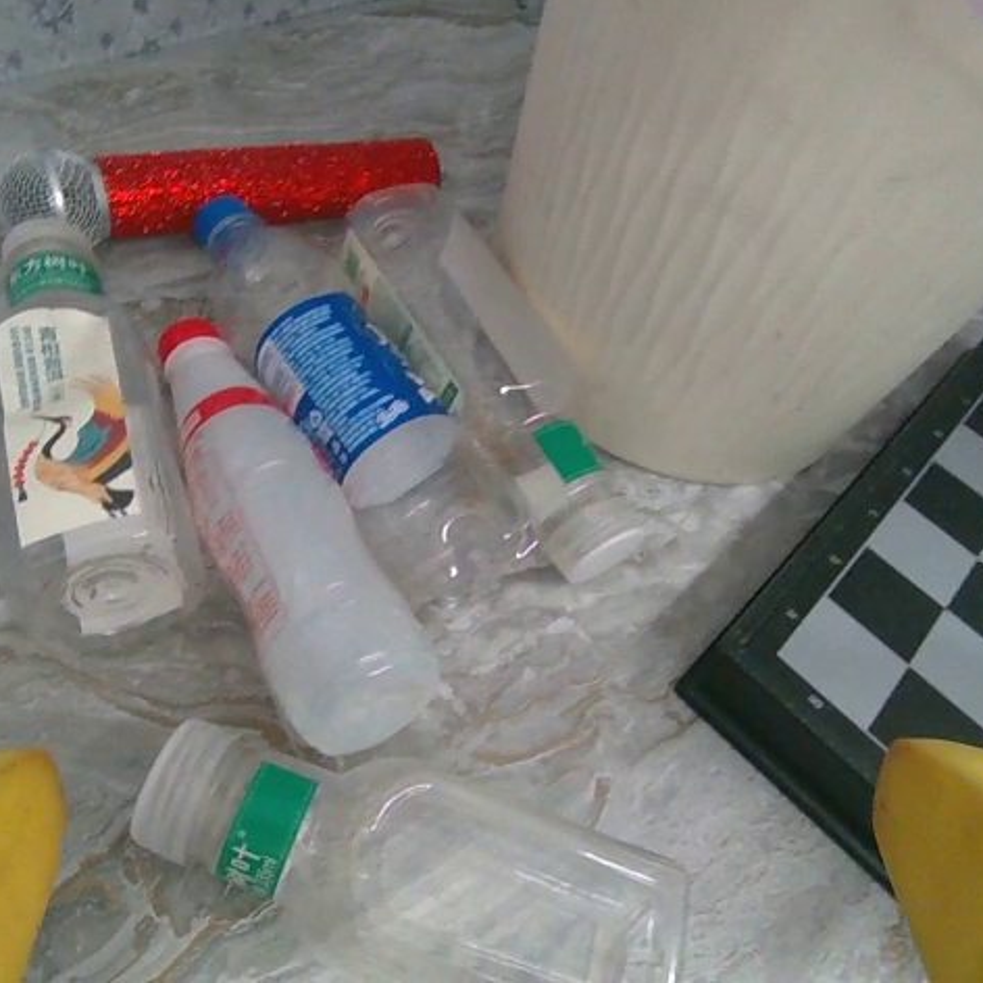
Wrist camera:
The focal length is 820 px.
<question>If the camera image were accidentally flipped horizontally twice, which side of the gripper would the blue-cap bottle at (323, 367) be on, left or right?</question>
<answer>left</answer>
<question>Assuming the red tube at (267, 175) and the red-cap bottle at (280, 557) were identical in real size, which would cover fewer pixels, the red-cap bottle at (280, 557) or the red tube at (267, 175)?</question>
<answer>the red tube</answer>
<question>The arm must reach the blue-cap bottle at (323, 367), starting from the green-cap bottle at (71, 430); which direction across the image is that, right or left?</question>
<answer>right</answer>
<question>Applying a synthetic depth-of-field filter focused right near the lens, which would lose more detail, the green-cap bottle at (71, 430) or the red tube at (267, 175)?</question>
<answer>the red tube</answer>
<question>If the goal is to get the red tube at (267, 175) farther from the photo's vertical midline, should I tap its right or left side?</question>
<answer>right</answer>
